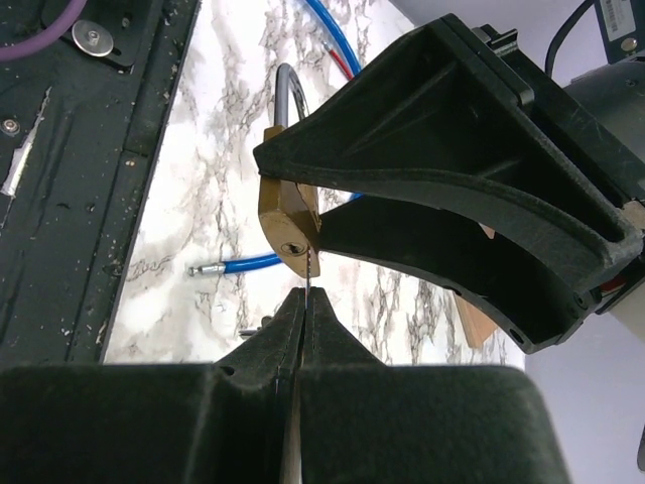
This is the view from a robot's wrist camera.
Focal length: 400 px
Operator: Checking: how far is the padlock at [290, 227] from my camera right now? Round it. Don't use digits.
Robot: six inches
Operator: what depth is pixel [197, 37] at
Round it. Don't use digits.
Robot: sixteen inches
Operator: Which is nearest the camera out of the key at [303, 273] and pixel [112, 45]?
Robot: the key at [303, 273]
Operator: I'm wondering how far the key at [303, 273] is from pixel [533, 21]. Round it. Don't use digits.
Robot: twenty-nine inches
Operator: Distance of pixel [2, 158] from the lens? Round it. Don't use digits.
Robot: eleven inches
